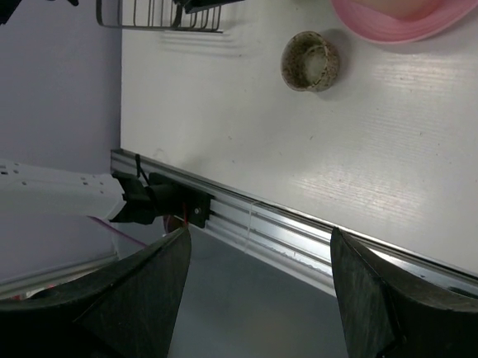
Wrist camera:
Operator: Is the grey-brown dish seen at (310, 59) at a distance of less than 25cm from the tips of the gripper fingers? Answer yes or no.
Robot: No.
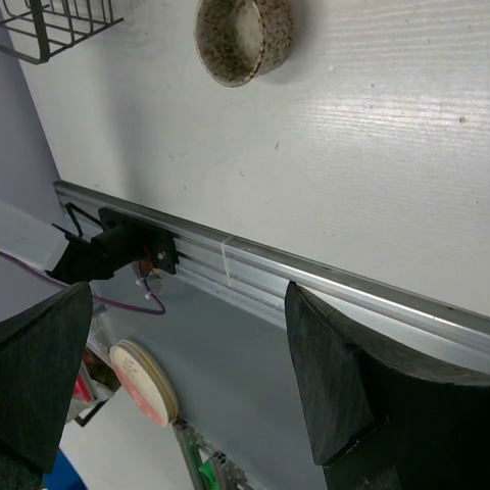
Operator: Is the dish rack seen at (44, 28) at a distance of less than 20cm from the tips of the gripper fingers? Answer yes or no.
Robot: No.
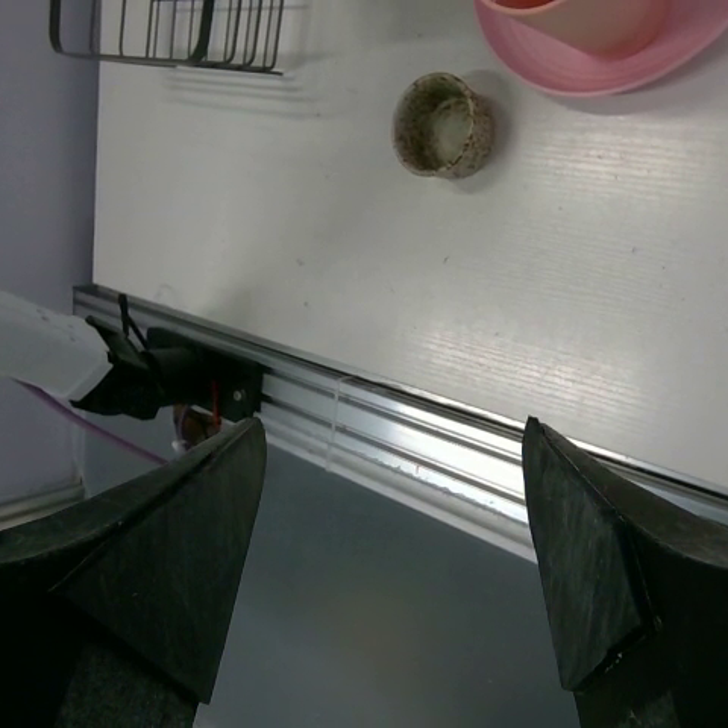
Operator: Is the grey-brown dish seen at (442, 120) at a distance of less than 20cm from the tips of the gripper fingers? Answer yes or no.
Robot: No.
